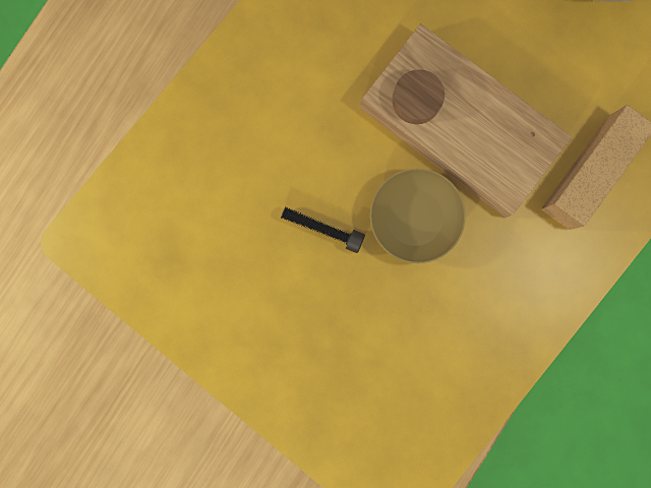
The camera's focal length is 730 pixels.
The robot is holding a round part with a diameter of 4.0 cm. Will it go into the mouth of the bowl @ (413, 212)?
yes

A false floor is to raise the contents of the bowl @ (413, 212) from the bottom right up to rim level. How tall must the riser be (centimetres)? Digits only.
1.9

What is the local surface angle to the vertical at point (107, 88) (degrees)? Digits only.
90

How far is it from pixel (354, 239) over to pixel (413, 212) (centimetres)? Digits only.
6.0

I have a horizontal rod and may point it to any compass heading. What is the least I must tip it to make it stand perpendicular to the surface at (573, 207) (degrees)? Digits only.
89

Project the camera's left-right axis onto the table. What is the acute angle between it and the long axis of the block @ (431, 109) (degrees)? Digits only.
38

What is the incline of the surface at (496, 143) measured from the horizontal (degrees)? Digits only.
0

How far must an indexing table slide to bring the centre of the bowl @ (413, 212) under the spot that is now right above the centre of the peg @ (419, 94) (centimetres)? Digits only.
10.0

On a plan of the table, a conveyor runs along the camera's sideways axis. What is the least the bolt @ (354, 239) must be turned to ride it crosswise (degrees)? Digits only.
67

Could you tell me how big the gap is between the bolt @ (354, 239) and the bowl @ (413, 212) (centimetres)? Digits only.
1.0

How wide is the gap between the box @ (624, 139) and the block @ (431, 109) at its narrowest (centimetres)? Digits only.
1.9

